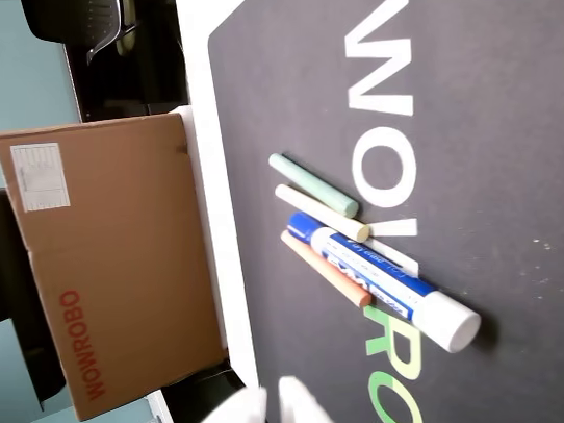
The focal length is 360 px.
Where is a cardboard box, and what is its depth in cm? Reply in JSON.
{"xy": [105, 272], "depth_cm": 47.3}
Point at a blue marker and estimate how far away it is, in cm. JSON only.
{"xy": [384, 282], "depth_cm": 16.4}
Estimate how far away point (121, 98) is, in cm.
178.2
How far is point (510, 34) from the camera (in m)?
0.11
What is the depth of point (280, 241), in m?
0.28
